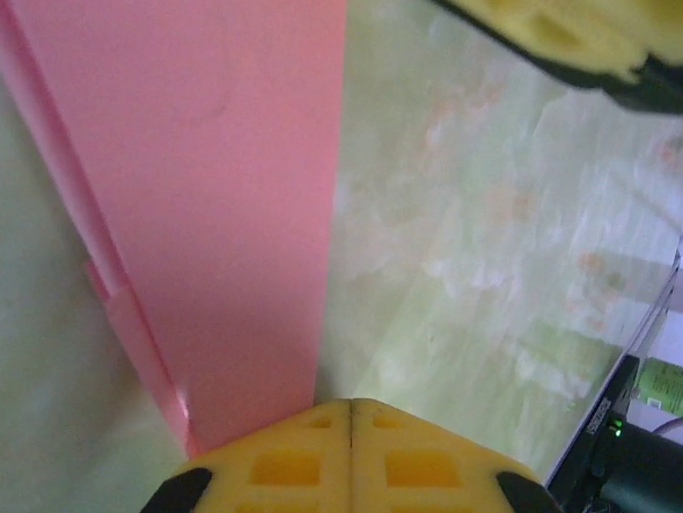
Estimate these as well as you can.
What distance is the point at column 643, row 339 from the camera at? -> I'd say 17.7 in.
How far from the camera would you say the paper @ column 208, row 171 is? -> 2.4 in, roughly.
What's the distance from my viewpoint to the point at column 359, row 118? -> 3.1 in, roughly.
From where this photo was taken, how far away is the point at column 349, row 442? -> It's roughly 2.8 in from the lens.
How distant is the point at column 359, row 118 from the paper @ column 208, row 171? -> It comes to 1.2 in.
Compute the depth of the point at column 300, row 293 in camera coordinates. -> 3.1 in from the camera.
